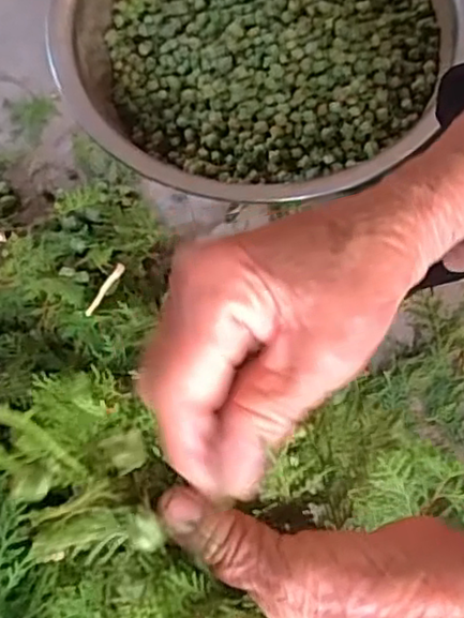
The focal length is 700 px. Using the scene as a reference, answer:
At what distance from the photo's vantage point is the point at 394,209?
9.54 inches

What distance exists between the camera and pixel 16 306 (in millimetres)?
790

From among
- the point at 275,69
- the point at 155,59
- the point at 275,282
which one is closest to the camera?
the point at 275,282

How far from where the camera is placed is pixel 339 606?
22.8cm

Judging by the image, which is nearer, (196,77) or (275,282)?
(275,282)

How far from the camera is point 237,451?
0.758ft

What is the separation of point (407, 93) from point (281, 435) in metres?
0.624

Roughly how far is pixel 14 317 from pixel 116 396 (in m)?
0.171

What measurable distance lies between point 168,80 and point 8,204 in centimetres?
25.2

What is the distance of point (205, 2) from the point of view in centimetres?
81.9

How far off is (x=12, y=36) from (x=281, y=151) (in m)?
0.455

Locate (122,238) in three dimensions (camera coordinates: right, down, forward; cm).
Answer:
(-12.3, -8.1, 81.3)

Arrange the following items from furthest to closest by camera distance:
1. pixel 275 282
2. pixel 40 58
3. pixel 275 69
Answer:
pixel 40 58, pixel 275 69, pixel 275 282

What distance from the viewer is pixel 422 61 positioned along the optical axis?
0.765m

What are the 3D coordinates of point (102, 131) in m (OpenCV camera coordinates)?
(-0.130, -0.181, 0.722)

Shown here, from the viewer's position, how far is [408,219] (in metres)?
0.241

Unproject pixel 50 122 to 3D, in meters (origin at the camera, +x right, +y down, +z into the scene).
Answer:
(-0.233, -0.243, 0.932)

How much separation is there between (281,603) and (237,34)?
2.234 feet

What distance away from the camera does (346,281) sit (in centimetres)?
22.6

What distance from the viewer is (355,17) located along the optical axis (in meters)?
0.770

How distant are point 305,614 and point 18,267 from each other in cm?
60.5

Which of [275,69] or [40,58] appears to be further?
[40,58]
